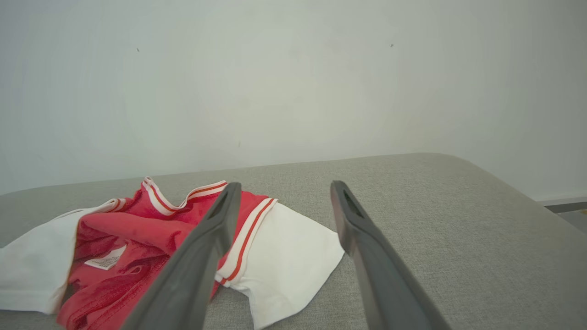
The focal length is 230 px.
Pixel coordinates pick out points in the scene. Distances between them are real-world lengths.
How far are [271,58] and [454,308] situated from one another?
529 millimetres

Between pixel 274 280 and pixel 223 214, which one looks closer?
pixel 223 214

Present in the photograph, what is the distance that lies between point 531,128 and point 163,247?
33.04 inches

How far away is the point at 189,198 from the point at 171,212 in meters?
0.038

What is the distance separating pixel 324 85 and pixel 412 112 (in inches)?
9.02

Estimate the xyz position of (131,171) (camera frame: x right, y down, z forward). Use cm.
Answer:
(-45.2, -2.9, 61.3)

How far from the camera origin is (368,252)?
0.074 metres

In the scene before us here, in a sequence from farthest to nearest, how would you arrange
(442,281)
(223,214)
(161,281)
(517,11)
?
(517,11)
(442,281)
(223,214)
(161,281)

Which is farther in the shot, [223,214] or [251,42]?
[251,42]

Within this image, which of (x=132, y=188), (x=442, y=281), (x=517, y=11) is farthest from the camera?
(x=517, y=11)

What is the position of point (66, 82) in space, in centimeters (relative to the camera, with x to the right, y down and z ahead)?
(-55.0, -24.0, 51.2)

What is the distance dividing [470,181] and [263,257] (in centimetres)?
33.3

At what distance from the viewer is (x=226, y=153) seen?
592 millimetres

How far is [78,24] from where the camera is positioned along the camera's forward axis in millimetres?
463

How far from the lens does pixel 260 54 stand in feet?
1.622

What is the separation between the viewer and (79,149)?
0.584m

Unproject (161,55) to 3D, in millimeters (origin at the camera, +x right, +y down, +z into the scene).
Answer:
(-299, -284, 493)

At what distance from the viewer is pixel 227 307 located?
19.0 centimetres

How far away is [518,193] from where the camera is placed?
1.025 ft

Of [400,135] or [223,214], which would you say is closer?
[223,214]

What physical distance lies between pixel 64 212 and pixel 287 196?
13.84 inches

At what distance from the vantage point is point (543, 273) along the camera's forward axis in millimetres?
195

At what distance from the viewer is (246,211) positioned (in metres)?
0.277
